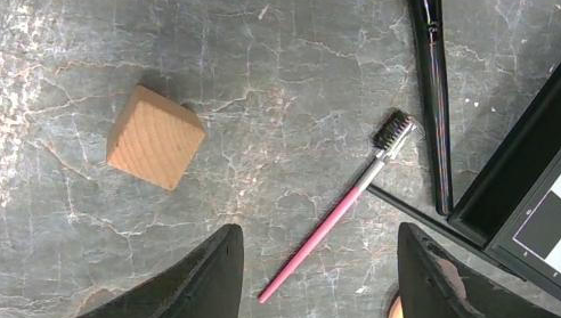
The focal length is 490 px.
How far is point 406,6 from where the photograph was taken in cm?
24.6

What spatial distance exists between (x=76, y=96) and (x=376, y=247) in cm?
18.2

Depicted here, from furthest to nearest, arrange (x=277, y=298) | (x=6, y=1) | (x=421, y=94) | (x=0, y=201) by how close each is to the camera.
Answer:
(x=277, y=298), (x=421, y=94), (x=0, y=201), (x=6, y=1)

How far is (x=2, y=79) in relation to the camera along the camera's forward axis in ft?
0.69

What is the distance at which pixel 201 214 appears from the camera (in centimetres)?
25.4

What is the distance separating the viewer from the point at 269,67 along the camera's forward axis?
0.24m

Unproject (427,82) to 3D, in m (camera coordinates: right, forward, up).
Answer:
(0.078, 0.255, 0.040)

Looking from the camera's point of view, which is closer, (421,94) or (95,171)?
(95,171)

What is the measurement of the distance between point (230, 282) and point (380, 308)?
0.21 metres

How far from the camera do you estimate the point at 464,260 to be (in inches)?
12.59

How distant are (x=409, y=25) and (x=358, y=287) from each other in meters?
0.16

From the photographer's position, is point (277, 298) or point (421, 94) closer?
point (421, 94)

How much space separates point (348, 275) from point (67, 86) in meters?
0.18

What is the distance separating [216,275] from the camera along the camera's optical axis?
109 mm

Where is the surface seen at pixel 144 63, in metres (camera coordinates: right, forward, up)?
(-0.059, 0.222, 0.042)

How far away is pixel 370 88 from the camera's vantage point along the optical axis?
0.841 ft

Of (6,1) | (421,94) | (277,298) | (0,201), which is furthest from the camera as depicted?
(277,298)

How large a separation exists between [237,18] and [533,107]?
0.613ft

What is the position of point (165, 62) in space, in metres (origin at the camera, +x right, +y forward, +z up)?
(-0.050, 0.224, 0.043)

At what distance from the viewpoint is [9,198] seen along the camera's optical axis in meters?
0.23

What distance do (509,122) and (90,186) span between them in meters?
0.24

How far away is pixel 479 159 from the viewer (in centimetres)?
29.4

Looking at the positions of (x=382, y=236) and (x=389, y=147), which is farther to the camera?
(x=382, y=236)
